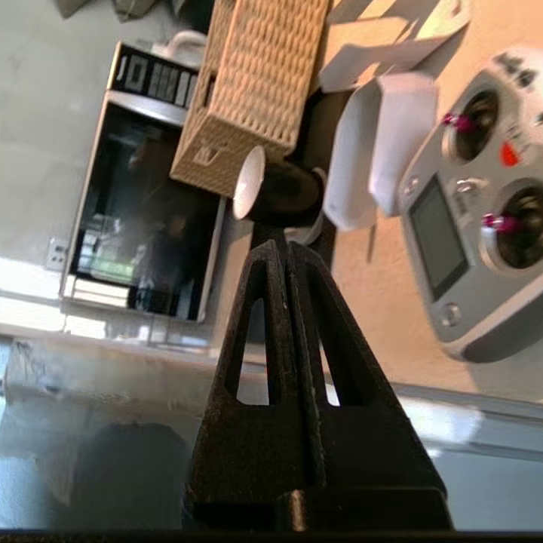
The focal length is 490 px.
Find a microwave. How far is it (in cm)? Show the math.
Location: (147, 228)
Endpoints: (131, 309), (178, 64)
Size in the image = sqrt((178 - 131)^2 + (309 - 64)^2) = 249 px
True size ≈ 50.7 cm
Depth = focal length * true size / size in the image = 490 * 50.7 / 249 = 99.8 cm
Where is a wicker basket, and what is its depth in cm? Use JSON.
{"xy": [244, 114], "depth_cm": 68.7}
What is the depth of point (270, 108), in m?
0.706
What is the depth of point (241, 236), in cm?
91.0
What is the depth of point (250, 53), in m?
0.690
